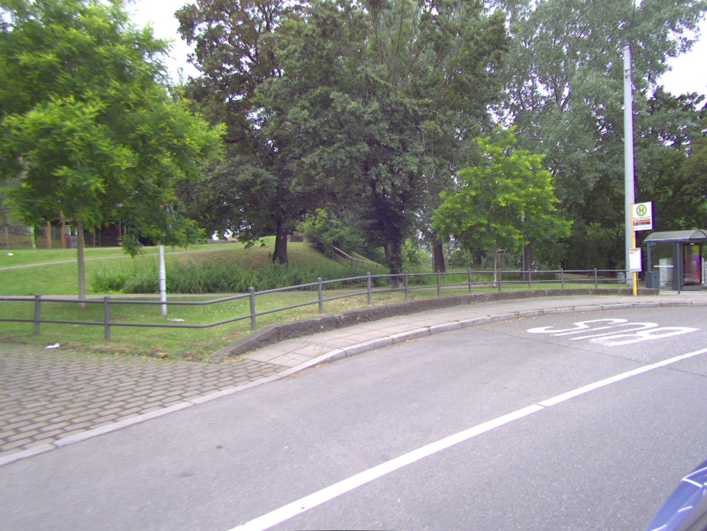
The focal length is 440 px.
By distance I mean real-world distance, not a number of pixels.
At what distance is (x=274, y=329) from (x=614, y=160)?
27684 mm

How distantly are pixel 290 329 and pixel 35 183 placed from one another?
6.76 metres

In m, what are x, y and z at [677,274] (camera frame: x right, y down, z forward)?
(15.25, 0.38, 21.06)

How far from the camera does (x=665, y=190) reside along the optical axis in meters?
35.3

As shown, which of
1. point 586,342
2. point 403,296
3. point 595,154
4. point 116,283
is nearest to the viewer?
point 586,342

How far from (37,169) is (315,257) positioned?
2282 centimetres

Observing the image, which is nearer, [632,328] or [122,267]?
[632,328]

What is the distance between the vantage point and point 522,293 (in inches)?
593

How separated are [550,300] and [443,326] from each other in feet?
20.4

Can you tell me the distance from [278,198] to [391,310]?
12.1 m

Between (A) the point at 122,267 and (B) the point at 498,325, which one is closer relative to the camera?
(B) the point at 498,325

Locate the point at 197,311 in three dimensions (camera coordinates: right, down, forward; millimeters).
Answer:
(-3401, 968, 9475)

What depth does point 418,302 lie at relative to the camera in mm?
11074

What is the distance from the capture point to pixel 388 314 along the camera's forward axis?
395 inches

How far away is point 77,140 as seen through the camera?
8.21 meters

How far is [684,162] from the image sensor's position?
26.3 meters

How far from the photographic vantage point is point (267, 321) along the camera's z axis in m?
7.94

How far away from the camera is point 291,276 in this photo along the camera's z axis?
65.6 feet

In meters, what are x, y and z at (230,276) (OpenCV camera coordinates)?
(-5.31, 0.45, 18.75)

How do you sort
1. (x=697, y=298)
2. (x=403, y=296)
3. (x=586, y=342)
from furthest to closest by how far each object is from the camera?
(x=697, y=298), (x=403, y=296), (x=586, y=342)

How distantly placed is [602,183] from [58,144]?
32861 mm

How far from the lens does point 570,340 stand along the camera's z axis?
8042mm
